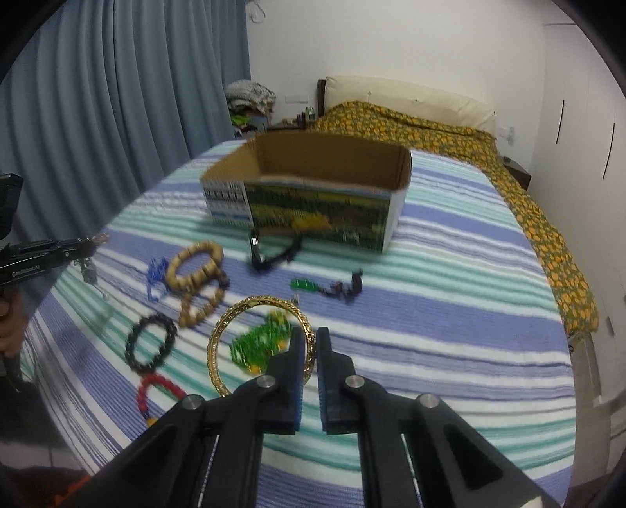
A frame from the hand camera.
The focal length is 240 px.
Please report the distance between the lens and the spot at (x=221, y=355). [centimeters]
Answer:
Approx. 21.0 cm.
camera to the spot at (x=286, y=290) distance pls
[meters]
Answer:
Approx. 0.263 m.
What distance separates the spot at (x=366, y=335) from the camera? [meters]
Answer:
Approx. 0.218 m.
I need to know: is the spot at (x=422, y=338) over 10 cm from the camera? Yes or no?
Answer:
Yes.
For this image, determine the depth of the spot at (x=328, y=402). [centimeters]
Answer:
Approx. 6.8 cm.
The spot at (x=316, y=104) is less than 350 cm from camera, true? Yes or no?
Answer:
Yes.
